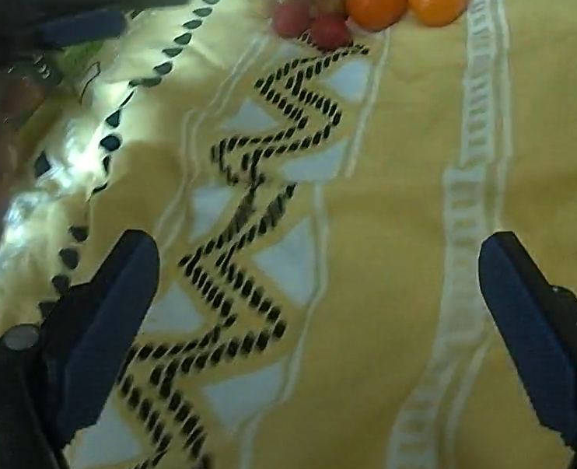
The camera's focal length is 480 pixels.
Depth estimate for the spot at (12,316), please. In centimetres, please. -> I'd estimate 26.0 centimetres.
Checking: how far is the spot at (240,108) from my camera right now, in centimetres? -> About 28.2 centimetres from the camera.
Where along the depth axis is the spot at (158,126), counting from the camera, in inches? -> 11.2 inches or so.
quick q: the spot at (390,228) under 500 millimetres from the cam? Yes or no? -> yes
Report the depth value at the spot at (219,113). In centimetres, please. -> 27.9 centimetres.
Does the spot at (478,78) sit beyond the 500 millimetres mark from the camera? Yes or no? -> no
